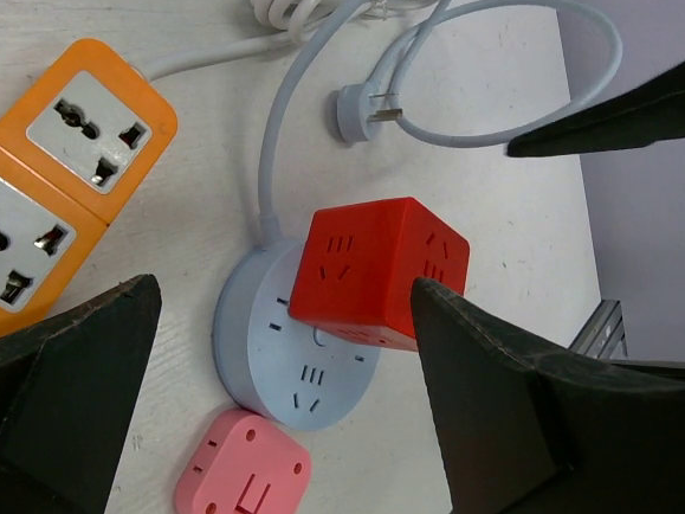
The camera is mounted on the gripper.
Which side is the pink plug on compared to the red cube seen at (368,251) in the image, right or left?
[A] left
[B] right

[A]

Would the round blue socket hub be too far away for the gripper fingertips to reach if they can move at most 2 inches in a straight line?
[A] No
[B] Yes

[B]

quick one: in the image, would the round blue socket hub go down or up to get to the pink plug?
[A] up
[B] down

[B]

